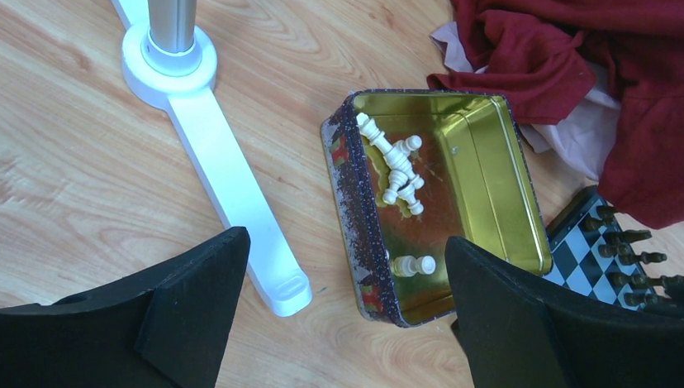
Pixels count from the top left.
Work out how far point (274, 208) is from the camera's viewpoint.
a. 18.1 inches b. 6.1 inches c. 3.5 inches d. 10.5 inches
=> d.
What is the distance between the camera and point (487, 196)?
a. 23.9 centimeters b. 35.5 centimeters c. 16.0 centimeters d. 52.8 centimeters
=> b.
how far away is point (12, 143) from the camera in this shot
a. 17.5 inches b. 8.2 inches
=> b.
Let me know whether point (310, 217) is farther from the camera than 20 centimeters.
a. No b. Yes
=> b.
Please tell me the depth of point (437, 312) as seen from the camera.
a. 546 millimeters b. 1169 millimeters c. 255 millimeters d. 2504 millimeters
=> c.
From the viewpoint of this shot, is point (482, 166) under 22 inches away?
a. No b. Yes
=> b.
